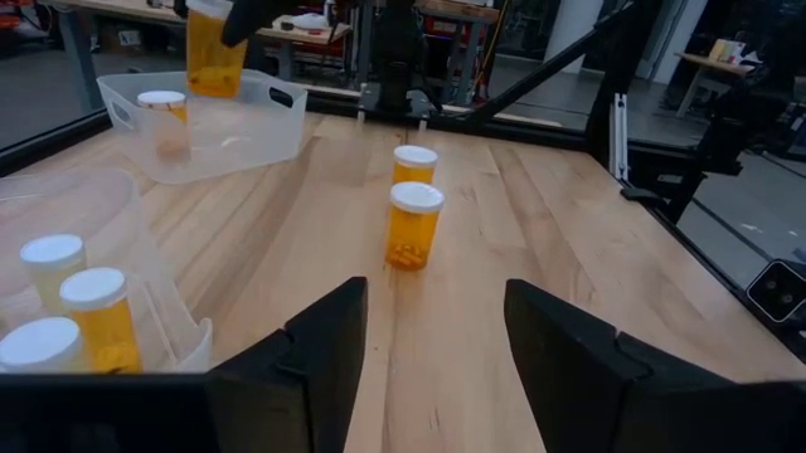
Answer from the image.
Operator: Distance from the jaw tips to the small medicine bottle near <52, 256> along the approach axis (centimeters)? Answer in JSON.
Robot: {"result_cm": 9.9}
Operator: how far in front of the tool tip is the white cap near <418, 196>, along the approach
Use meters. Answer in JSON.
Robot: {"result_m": 0.226}
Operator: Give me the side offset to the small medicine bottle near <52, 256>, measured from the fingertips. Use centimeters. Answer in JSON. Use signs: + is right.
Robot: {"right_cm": -19.8}
